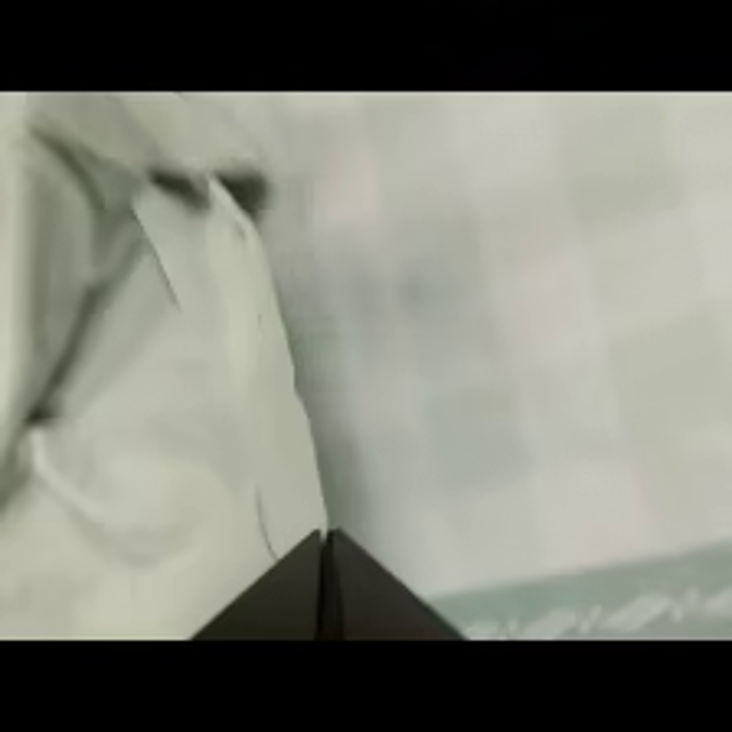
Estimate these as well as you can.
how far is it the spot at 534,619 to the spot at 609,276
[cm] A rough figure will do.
Roughly 14 cm in a straight line.
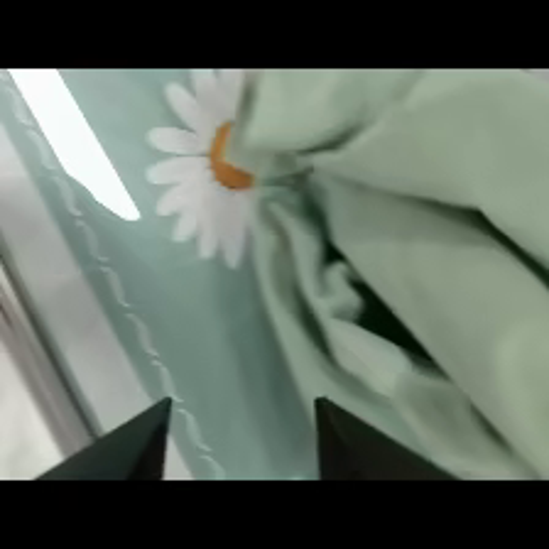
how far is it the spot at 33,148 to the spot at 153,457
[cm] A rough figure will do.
Roughly 29 cm in a straight line.
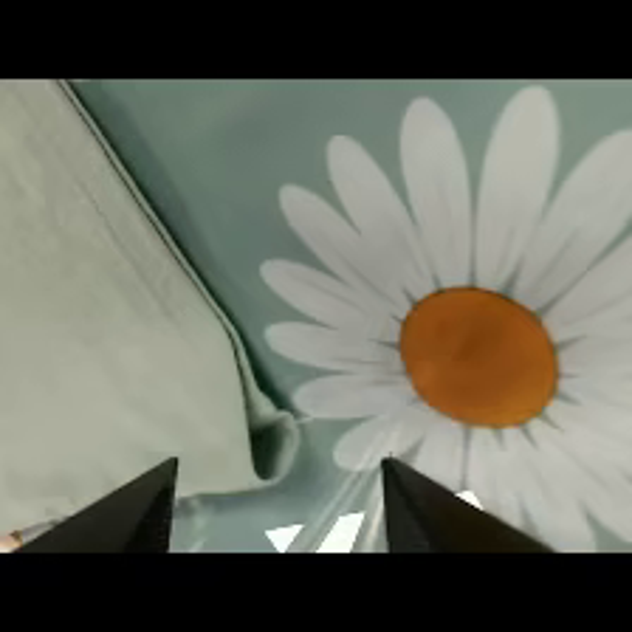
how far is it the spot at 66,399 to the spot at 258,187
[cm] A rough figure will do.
Roughly 15 cm in a straight line.
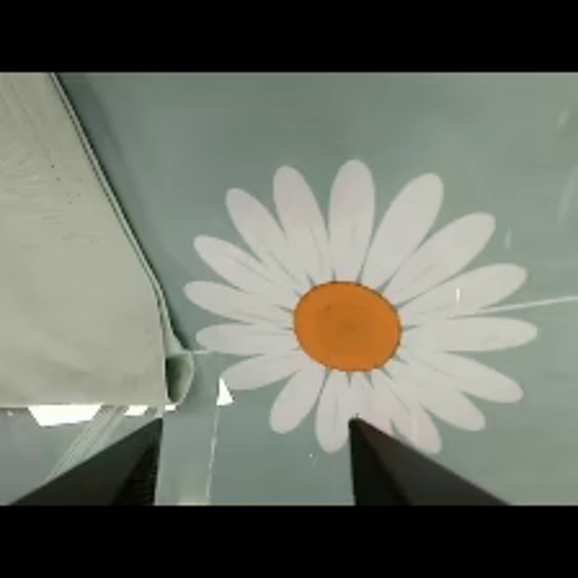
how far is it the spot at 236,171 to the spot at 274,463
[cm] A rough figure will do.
Roughly 14 cm in a straight line.
